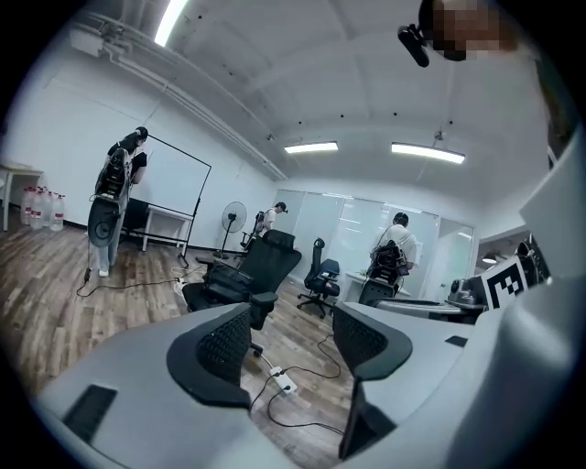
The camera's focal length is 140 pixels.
From where this photo was taken, how far away is the bag at (224, 275)?
About 0.91 metres.
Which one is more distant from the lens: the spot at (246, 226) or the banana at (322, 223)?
I don't see the banana anywhere in the frame.
Can you tell if the spot at (301, 217) is more than 2 metres away from the camera? Return a boolean.
True
